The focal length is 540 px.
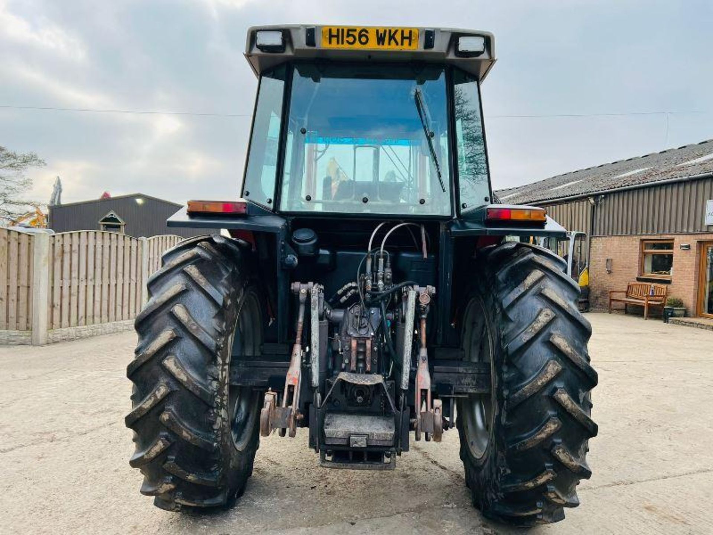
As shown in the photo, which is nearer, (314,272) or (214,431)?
(214,431)

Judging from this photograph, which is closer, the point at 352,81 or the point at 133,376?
the point at 133,376

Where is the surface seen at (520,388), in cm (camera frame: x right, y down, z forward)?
(74, 55, 245)

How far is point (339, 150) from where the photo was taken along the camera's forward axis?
3.19 m

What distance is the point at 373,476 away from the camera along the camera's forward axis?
11.6 ft

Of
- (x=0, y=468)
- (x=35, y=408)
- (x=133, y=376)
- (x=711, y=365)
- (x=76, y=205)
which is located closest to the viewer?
(x=133, y=376)

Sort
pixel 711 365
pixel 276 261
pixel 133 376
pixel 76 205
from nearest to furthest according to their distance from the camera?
pixel 133 376
pixel 276 261
pixel 711 365
pixel 76 205

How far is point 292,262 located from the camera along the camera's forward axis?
9.67ft

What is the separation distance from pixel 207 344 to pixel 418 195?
1.44 m

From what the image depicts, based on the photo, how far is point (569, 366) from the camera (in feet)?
8.02

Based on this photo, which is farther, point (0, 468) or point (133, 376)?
point (0, 468)

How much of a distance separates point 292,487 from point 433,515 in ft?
2.92

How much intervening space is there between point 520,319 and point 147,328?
5.75 ft

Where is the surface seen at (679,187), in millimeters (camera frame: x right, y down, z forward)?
(9317, -2323, 15555)

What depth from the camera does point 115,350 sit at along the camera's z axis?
8141 millimetres

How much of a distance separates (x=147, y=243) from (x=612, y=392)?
28.0ft

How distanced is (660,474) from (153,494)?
132 inches

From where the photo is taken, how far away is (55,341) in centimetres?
862

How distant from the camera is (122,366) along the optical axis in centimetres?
695

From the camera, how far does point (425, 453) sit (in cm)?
398

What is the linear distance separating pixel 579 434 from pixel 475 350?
0.93m

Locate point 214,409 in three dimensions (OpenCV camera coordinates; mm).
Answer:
(-671, 672, 2549)

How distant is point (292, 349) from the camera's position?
3182mm
